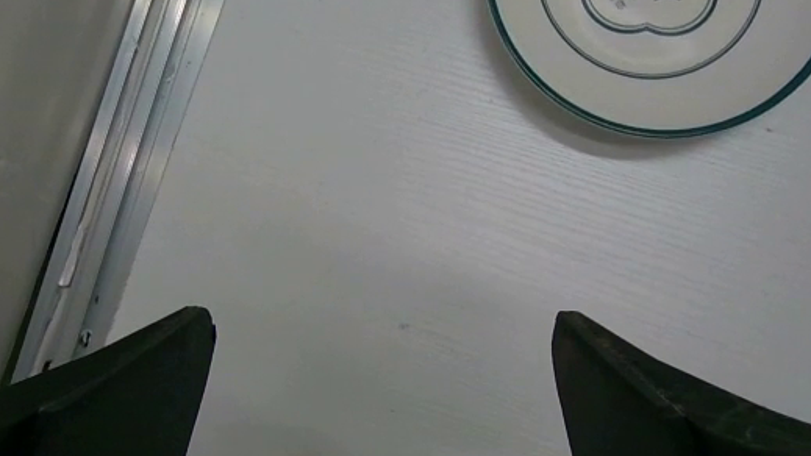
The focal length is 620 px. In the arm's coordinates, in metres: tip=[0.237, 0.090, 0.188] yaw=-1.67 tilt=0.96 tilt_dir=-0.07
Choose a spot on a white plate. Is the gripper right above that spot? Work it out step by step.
White plate: pixel (668, 2)
Where the gripper would land: (406, 310)
Offset right in the image: about 0.134 m
Offset up in the image: about 0.157 m
Image right, in the arm's axes = (cos(yaw), sin(yaw)) = (cos(-1.67), sin(-1.67)) = (-0.099, -0.995)
Image up, in the arm's axes = (-sin(yaw), cos(yaw)) = (0.995, -0.099)
Move = offset right * image right + offset up * image up = 0.134 * (-0.099, -0.995) + 0.157 * (0.995, -0.099) = (0.143, -0.149) m
Goal = tip + move = (0.237, 0.090) + (0.143, -0.149) = (0.380, -0.059) m
Distance to move = sqrt(0.143^2 + (-0.149)^2) = 0.207 m
Lined up (within 0.02 m)? 0.207 >= 0.02, so no
